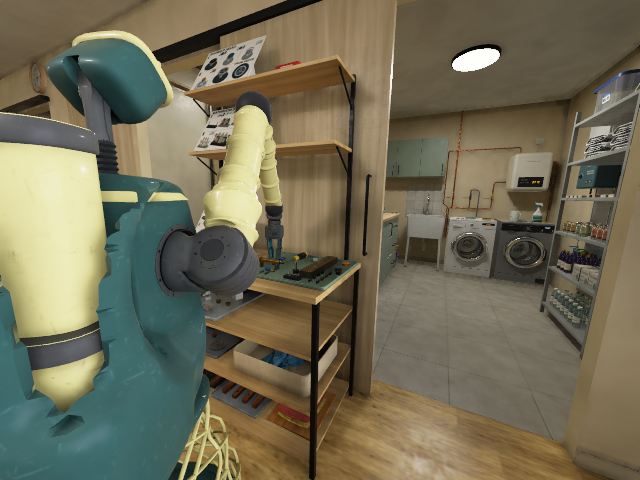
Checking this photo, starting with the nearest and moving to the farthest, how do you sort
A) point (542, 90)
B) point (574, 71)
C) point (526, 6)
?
point (526, 6) → point (574, 71) → point (542, 90)

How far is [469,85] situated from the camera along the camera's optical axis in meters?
3.071

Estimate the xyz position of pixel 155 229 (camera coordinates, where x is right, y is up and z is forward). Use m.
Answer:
(-0.305, 0.019, 0.458)

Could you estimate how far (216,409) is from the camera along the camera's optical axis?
1.252 metres

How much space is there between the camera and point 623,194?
962 mm

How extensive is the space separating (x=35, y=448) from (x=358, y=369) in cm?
140.4

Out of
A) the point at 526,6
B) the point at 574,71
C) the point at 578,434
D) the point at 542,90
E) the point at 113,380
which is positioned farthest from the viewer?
the point at 542,90

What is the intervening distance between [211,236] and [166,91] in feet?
1.104

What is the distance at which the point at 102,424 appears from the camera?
28.2cm

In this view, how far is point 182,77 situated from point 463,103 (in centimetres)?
374.4

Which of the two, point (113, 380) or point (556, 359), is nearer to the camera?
point (113, 380)

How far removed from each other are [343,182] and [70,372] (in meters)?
1.193

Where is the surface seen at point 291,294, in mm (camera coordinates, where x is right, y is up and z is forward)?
(-103, -197, 892)

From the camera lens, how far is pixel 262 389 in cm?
107.7

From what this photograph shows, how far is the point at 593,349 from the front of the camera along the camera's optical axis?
1041 millimetres

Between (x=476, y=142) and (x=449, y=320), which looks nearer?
(x=449, y=320)

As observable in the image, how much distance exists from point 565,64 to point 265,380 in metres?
3.979

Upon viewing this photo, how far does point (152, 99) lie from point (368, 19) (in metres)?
1.133

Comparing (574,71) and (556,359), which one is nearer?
(556,359)

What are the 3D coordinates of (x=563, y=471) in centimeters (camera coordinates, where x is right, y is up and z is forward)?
(104.9, -99.7, 106.4)

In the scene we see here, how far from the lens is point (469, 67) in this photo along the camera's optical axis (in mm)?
2576

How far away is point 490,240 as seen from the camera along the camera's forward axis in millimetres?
3567

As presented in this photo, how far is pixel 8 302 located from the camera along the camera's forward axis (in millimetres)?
252
